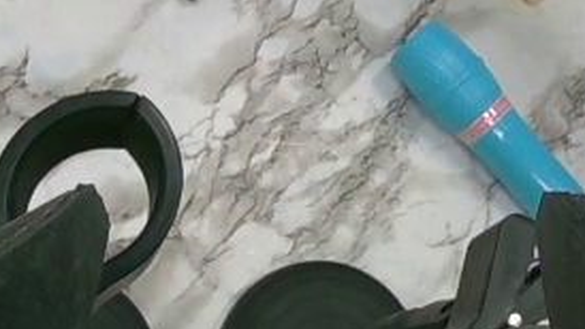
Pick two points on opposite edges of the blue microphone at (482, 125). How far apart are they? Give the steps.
Actual size ≈ 3.5 cm
Edges: (461, 142), (508, 105)
Size in pixels = √((508 - 461)² + (142 - 105)²) = 60 px
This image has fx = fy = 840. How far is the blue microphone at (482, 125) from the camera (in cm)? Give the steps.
Depth = focal length · actual size / size in pixels = 840 · 3.5 / 60 = 49.0 cm
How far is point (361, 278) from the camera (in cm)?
45.3
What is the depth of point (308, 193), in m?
0.471
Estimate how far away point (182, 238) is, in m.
0.440
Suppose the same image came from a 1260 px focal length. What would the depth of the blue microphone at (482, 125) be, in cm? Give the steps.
Depth = focal length · actual size / size in pixels = 1260 · 3.5 / 60 = 73.5 cm
